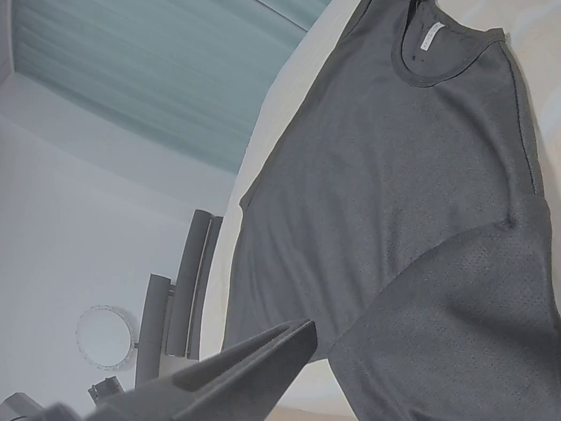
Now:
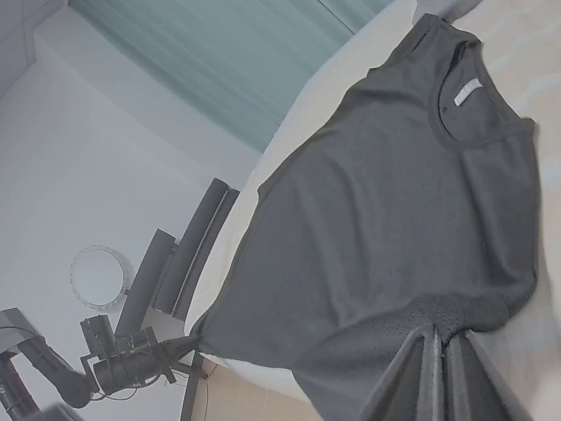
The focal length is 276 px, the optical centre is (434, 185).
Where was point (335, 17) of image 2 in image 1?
[285, 19]
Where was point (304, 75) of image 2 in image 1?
[264, 84]
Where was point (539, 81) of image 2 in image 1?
[524, 16]
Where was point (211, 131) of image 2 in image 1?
[183, 163]
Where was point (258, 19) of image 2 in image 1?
[207, 37]
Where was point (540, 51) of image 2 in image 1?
out of view
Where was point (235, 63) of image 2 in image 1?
[192, 88]
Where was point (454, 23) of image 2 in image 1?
out of view
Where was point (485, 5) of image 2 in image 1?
out of view
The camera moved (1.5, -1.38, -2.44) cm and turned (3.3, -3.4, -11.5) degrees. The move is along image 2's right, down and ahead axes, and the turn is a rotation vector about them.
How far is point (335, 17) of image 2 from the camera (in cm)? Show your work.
In image 1: (285, 19)
Lens distortion: too large to triangulate
Depth ≈ 149.4 cm
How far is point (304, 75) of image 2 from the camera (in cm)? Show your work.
In image 1: (264, 84)
Lens distortion: too large to triangulate
Depth ≈ 180.3 cm
